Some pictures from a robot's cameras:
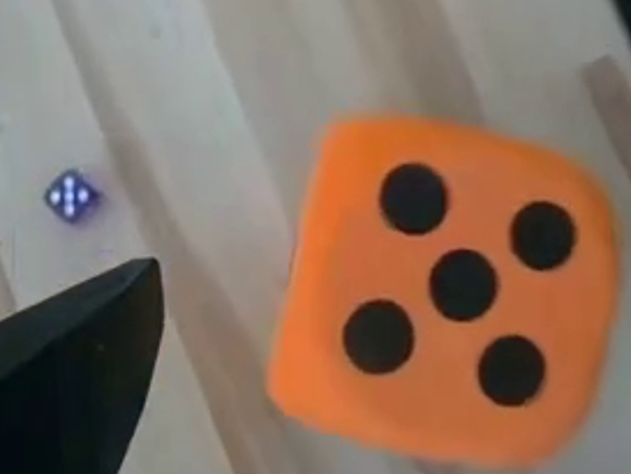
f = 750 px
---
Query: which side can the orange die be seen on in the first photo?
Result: right
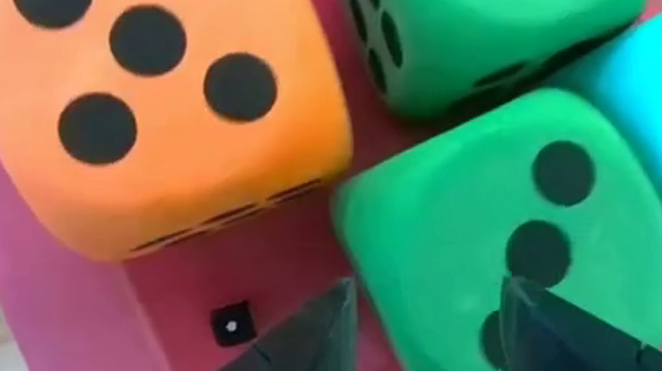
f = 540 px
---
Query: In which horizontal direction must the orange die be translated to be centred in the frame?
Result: right
